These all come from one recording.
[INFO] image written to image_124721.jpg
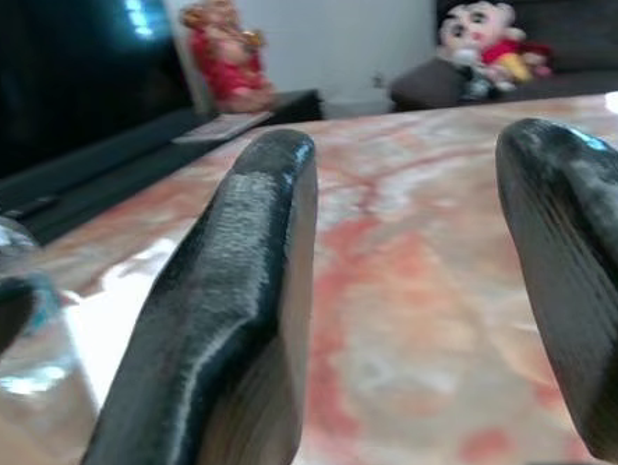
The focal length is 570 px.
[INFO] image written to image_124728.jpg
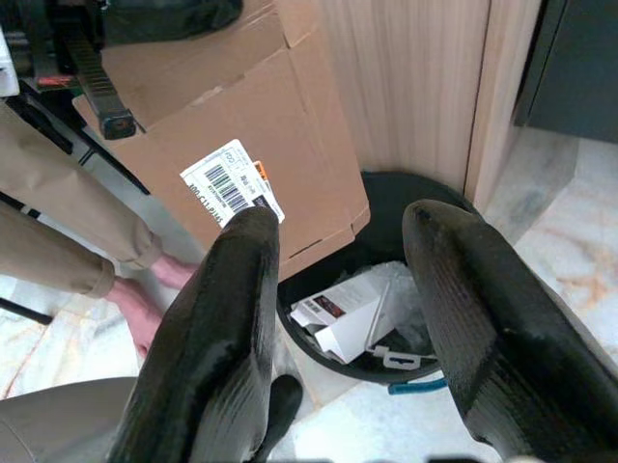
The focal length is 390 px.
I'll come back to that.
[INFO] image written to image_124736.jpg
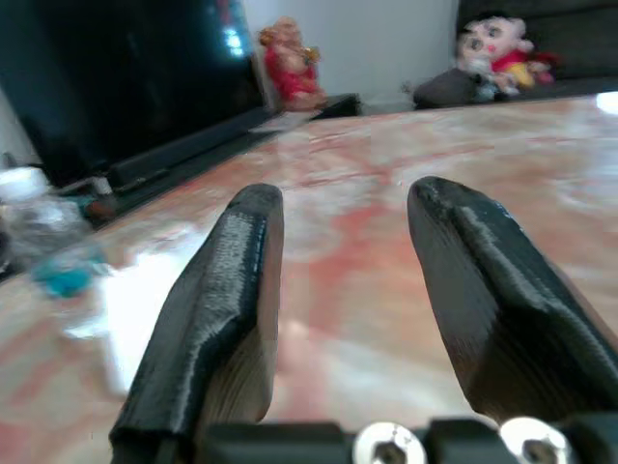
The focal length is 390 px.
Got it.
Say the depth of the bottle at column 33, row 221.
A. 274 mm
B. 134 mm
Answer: A.
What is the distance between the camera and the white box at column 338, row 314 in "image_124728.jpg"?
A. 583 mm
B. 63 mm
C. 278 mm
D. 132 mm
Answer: A.
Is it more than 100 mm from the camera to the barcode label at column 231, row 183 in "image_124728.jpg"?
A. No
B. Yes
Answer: B.
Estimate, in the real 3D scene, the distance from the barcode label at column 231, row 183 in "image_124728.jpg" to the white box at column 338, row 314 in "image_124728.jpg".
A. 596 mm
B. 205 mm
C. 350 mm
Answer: C.
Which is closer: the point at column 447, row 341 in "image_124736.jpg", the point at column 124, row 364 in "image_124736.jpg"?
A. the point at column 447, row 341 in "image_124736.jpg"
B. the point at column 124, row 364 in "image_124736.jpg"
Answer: A.
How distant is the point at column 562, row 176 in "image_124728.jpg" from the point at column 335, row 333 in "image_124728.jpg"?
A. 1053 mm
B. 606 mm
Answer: B.
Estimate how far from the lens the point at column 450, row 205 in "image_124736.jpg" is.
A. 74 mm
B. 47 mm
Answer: A.
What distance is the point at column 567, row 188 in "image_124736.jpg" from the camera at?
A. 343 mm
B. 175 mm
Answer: A.
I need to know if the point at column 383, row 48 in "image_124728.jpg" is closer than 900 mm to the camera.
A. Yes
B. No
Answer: A.
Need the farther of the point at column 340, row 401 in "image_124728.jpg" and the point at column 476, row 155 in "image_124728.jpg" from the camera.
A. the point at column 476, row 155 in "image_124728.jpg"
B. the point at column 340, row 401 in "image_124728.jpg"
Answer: B.
